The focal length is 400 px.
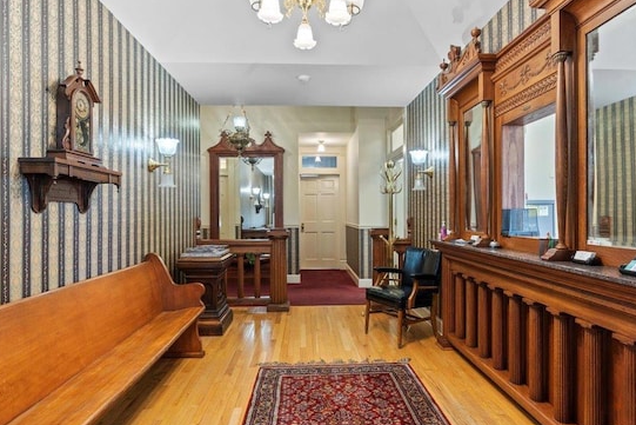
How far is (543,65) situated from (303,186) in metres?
7.00

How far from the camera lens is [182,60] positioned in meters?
3.98

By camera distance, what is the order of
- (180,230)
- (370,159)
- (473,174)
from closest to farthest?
1. (473,174)
2. (180,230)
3. (370,159)

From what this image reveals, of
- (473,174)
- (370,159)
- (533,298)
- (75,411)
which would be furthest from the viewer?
(370,159)

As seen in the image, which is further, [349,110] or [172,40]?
[349,110]

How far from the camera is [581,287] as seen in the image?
6.10 feet

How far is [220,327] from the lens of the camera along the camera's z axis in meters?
4.15

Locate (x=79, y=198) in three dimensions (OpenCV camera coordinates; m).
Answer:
(-1.54, -0.09, 2.59)

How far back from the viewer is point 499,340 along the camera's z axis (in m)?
2.80

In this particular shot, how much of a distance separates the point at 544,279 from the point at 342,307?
11.2ft

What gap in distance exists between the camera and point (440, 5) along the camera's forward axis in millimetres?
3546

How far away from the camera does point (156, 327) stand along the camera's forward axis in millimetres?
3075

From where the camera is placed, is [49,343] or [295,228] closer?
[49,343]

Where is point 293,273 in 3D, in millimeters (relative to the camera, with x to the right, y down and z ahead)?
(-457, 1130, 7405)

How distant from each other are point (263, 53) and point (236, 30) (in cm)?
33

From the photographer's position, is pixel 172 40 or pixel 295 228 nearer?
pixel 172 40

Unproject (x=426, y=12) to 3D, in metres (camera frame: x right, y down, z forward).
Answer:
(1.02, -1.88, 3.74)

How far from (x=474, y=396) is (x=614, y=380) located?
40.8 inches

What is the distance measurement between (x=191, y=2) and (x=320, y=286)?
4.76 m

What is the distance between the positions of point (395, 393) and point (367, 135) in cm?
507

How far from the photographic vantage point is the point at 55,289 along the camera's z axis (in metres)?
2.29

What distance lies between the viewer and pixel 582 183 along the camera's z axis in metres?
2.09

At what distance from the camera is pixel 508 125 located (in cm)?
294
